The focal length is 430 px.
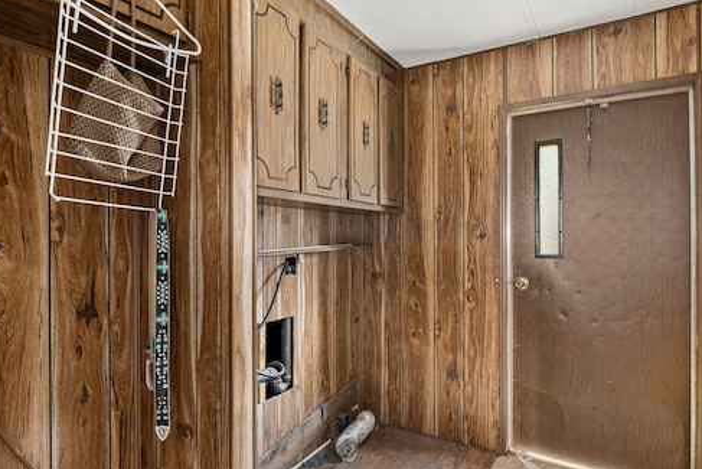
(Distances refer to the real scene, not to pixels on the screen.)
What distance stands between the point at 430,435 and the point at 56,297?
2392mm

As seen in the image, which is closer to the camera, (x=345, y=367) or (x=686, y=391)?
(x=686, y=391)

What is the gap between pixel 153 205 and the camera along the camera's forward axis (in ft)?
3.48

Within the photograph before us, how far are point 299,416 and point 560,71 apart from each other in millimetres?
2321

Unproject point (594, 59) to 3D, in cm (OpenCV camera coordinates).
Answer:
(125, -90, 233)

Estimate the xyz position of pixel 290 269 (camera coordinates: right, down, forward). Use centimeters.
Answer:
(-31, 18, 216)

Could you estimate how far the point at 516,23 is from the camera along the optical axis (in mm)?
2276

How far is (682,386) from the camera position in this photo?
2160mm

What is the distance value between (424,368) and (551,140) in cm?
155

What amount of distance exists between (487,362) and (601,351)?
23.0 inches

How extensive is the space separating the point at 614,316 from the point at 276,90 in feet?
6.63

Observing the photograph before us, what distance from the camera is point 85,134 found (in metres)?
0.84

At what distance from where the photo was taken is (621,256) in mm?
2284

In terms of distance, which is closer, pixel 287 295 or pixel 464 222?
pixel 287 295

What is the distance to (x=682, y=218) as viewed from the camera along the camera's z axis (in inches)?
85.4

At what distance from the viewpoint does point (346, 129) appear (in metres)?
2.17

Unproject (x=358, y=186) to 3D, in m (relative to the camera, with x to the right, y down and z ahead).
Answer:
(0.03, -0.24, 2.24)

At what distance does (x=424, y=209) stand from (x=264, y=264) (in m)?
1.18

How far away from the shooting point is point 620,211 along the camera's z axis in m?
2.29

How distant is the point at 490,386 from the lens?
2557 millimetres

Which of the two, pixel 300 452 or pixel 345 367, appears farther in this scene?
pixel 345 367
